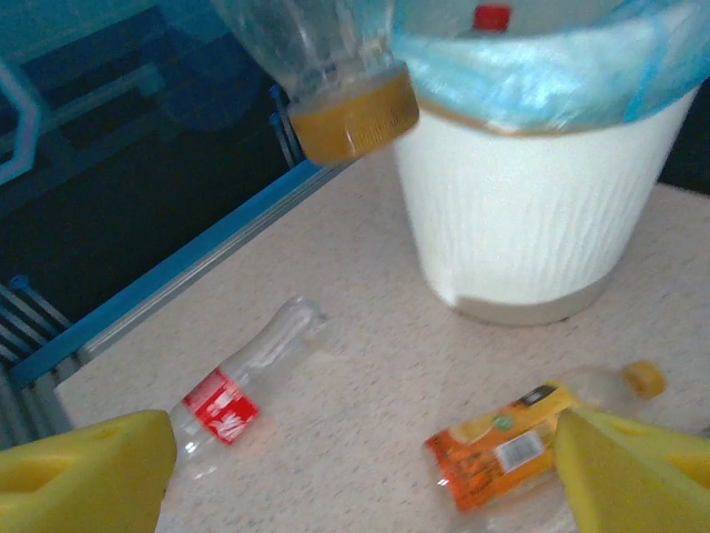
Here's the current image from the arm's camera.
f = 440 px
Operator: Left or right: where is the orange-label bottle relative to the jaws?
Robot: I'd say right.
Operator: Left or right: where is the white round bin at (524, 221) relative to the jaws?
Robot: I'd say right.
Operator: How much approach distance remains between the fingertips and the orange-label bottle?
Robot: 165 millimetres in the pointing direction.
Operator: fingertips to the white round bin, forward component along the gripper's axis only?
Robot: Estimated 257 millimetres.
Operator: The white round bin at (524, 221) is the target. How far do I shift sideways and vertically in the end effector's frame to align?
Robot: It's 130 millimetres to the right and 44 millimetres down.
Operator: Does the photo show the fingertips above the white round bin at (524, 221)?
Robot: No.
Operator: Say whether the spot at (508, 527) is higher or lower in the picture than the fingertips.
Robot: The spot at (508, 527) is lower in the picture.
